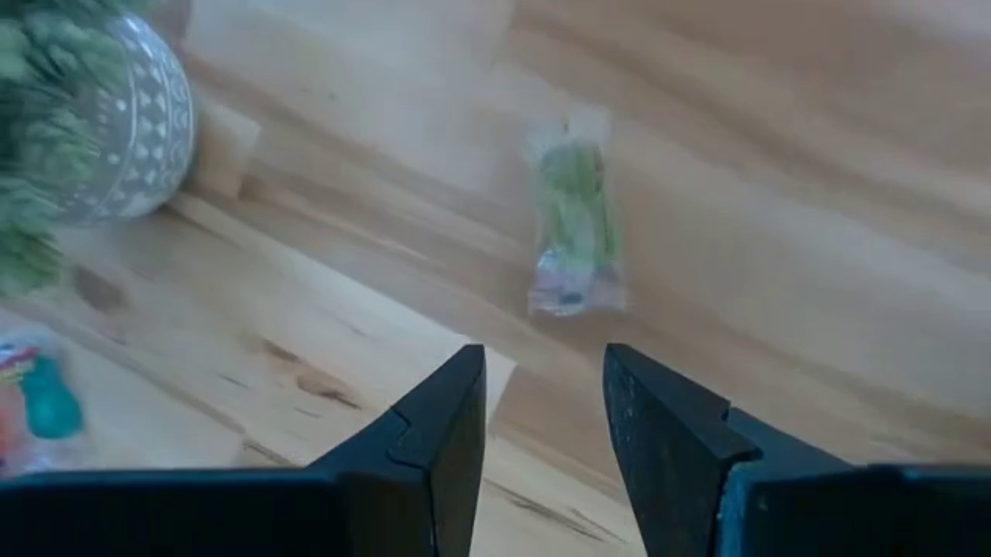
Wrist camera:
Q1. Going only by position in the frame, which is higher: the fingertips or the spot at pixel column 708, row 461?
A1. In the frame, the fingertips appear higher than the spot at pixel column 708, row 461.

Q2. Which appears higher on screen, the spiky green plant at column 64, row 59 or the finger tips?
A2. The spiky green plant at column 64, row 59 is higher in the photo.

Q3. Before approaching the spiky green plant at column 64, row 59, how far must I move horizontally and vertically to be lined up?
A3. Move the gripper 13.5 cm to the left and 6.4 cm up.

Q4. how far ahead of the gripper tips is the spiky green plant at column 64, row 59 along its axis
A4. Something like 5.6 cm.

